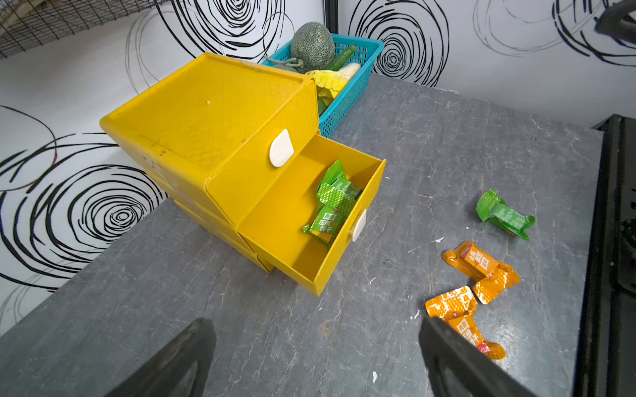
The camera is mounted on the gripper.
Before grasping the drawer located at 286,210, does the gripper need to go left? Return a boolean.

true

distance gripper fingertips→the green cookie packet located at 495,212? [centimetres] Roughly is fine.

about 42 centimeters

Looking through the wrist camera, do I go up or down to face the top white tab handle located at 281,149 head-on?

up

